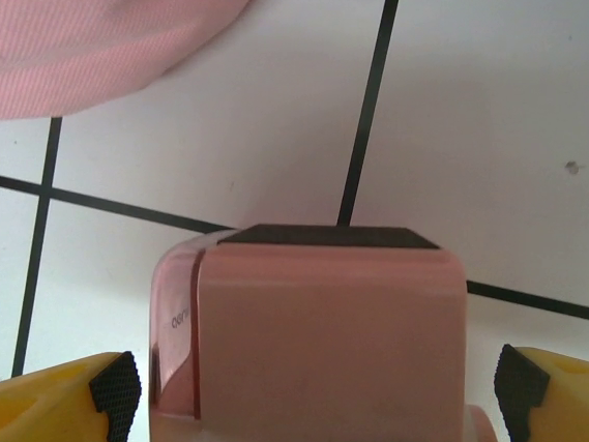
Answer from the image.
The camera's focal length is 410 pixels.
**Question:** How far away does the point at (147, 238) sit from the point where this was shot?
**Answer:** About 13.5 cm

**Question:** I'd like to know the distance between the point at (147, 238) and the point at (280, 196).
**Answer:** About 4.6 cm

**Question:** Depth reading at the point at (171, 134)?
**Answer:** About 13.2 cm

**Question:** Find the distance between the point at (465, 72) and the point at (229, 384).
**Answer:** About 10.7 cm

